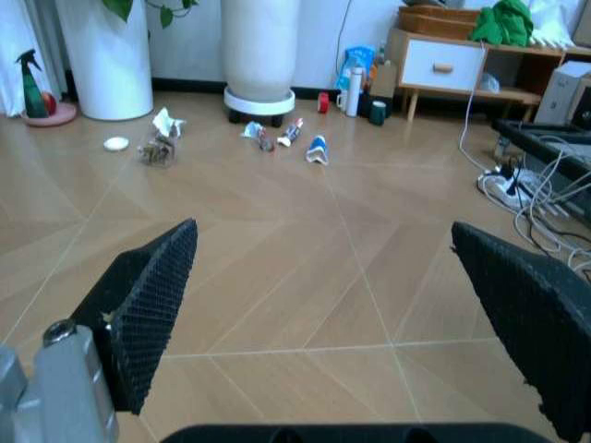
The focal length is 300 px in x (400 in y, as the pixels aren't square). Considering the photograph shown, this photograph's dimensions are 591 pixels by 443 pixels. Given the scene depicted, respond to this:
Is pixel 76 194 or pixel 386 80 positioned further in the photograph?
pixel 386 80

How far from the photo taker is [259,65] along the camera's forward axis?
1.435 meters

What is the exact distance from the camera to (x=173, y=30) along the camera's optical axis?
1.810m

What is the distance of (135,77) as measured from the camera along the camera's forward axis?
1.452 meters

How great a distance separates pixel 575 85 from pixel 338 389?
6.495 feet

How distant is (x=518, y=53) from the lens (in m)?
2.046

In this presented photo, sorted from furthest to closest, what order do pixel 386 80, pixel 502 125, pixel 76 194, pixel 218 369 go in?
1. pixel 386 80
2. pixel 502 125
3. pixel 76 194
4. pixel 218 369

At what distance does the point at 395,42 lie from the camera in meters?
1.844

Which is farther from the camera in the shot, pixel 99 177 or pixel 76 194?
pixel 99 177

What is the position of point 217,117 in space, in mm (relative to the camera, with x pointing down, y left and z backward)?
(-430, 417, -1627)

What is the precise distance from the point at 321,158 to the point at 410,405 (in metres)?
0.901

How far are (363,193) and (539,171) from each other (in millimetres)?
881

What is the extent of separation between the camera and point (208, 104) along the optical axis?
5.804ft

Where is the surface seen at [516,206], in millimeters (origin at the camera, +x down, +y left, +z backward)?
(-46, -889, -1164)

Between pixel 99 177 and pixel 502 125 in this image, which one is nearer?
pixel 99 177

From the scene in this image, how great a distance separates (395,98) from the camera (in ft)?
6.904

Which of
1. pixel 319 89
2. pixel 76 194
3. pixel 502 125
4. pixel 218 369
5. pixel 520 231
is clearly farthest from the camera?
pixel 319 89

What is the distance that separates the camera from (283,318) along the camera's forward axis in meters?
0.693

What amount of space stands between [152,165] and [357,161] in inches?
34.72

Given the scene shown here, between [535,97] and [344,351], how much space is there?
204.3 centimetres

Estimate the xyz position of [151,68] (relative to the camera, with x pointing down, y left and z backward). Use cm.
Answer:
(-73.0, 90.0, -186.8)

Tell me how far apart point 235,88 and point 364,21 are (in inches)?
37.97

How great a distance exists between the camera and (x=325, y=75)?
2016 mm
